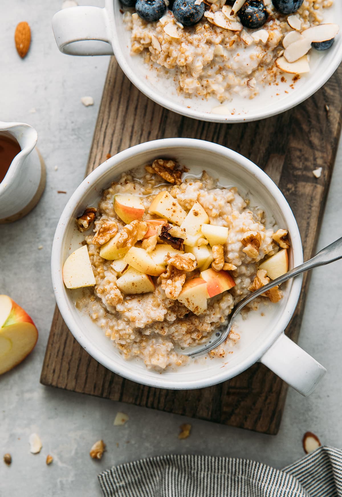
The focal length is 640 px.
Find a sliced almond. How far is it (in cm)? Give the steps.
Location: (321, 32)
Edges: (303, 35), (339, 29)
Size in pixels = sqrt((339 - 303)^2 + (35 - 29)^2) = 36 px
Physical size ≈ 2.2 cm
Distance from the camera = focal length * physical size / size in pixels = 640 * 2.2 / 36 = 39.1 cm
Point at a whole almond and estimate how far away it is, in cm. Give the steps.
Location: (22, 38)
Edges: (22, 22), (22, 58)
Size in pixels = 58 - 22 = 36 px
Physical size ≈ 2.5 cm
Distance from the camera = focal length * physical size / size in pixels = 640 * 2.5 / 36 = 44.4 cm
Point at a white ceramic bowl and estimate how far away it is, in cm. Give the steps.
Location: (250, 343)
Edges: (105, 162), (301, 393)
Size in pixels = sqrt((301 - 105)^2 + (393 - 162)^2) = 303 px
Physical size ≈ 17.2 cm
Distance from the camera = focal length * physical size / size in pixels = 640 * 17.2 / 303 = 36.3 cm
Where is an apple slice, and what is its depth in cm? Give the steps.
Location: (78, 270)
Edges: (77, 288), (80, 247)
Size in pixels = sqrt((80 - 77)^2 + (288 - 247)^2) = 41 px
Physical size ≈ 2.3 cm
Distance from the camera = focal length * physical size / size in pixels = 640 * 2.3 / 41 = 35.9 cm
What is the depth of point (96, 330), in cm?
37.8
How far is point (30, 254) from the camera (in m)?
0.451
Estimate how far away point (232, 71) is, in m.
0.393
